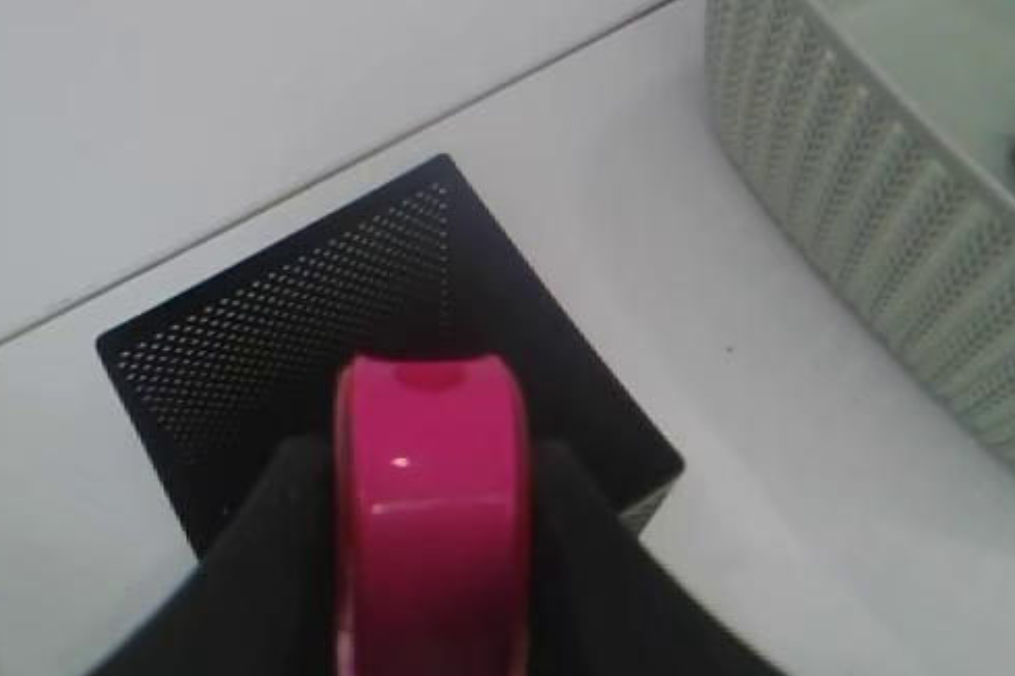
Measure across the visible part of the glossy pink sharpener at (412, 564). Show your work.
Actual size ~ 2.0 cm
Edges: (335, 563), (530, 567)
Size in the image = sqrt((530 - 335)**2 + (567 - 563)**2) = 195 px
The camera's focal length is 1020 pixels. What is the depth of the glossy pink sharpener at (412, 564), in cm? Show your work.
Distance from the camera = focal length * actual size / size in the image = 1020 * 2.0 / 195 = 10.5 cm
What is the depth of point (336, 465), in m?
0.111
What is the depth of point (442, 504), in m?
0.100
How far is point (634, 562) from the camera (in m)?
0.090
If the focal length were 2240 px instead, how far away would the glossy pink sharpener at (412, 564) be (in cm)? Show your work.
Distance from the camera = focal length * actual size / size in the image = 2240 * 2.0 / 195 = 23.0 cm
